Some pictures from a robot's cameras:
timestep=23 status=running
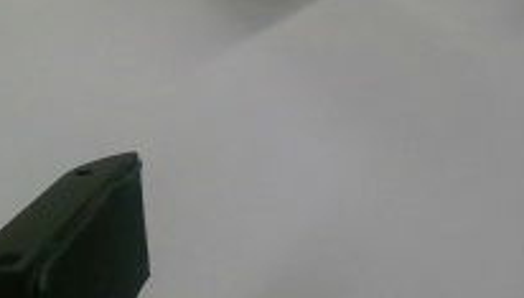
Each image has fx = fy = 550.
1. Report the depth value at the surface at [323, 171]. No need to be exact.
Approx. 22 cm
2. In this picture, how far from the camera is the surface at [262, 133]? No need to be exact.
Approx. 23 cm
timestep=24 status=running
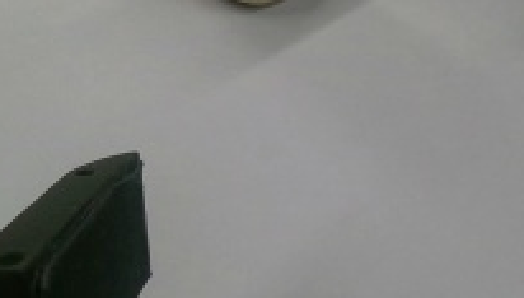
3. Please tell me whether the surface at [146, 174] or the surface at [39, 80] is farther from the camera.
The surface at [39, 80]
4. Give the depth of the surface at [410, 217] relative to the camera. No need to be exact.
Approx. 22 cm
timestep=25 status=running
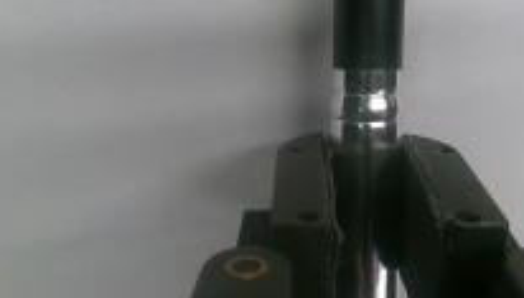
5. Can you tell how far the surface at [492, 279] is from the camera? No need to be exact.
Approx. 7 cm
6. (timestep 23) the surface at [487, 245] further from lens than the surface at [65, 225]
Yep
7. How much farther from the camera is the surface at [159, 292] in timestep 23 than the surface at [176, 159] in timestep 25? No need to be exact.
7 cm
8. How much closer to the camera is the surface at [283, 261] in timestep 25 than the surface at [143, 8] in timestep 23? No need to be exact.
22 cm
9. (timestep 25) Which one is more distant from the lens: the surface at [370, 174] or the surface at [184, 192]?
The surface at [184, 192]
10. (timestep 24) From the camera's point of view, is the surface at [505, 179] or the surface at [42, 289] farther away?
The surface at [505, 179]
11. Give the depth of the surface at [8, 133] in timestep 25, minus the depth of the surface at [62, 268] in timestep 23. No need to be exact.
4 cm
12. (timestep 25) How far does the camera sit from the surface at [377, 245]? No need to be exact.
Approx. 9 cm
